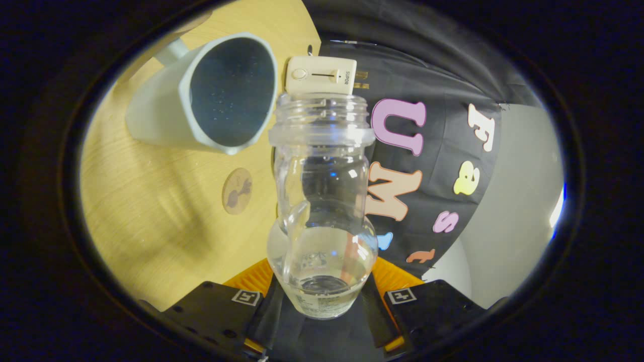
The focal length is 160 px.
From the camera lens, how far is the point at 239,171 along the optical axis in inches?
9.67

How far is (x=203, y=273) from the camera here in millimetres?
153

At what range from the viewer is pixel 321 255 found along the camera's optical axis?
0.245 ft

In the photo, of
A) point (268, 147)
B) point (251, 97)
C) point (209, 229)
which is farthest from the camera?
point (268, 147)

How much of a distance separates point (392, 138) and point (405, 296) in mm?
845

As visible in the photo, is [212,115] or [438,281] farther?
[212,115]

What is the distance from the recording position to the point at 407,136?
2.485 feet

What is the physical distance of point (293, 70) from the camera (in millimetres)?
275

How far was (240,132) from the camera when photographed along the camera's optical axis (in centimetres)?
8.8

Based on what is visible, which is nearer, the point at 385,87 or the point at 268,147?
the point at 268,147

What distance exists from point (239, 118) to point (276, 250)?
103 mm

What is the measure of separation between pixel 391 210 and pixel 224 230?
846 millimetres

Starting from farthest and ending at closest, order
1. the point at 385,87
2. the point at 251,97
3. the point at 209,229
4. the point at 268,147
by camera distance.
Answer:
1. the point at 385,87
2. the point at 268,147
3. the point at 209,229
4. the point at 251,97

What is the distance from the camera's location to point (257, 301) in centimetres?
6.1

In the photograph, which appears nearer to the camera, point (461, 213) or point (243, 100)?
point (243, 100)

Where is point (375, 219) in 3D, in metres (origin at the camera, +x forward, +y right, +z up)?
(0.897, 0.280, -0.210)

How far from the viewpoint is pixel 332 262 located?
75 millimetres

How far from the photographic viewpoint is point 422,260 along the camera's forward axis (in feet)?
3.206

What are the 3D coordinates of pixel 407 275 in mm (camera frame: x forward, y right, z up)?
(88, 56, -70)

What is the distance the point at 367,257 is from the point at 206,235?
21.6 centimetres

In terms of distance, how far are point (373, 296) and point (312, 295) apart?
0.119ft

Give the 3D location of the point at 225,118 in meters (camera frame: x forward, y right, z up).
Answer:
(0.096, -0.076, 0.060)

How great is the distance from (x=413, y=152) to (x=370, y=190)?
13.34 inches
